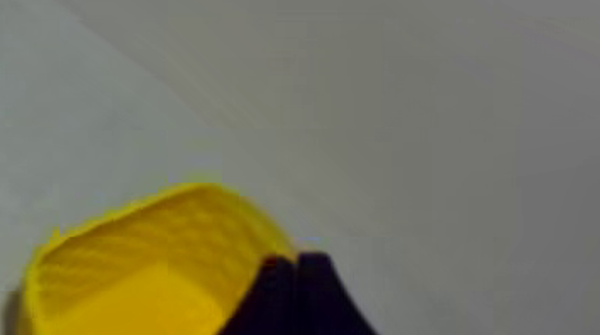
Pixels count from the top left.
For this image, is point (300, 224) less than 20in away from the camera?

Nope

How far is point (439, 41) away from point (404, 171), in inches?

5.5in

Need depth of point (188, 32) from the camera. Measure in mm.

619mm

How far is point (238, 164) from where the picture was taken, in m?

0.656m

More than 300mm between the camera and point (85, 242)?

Yep

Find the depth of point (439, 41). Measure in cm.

55.0cm

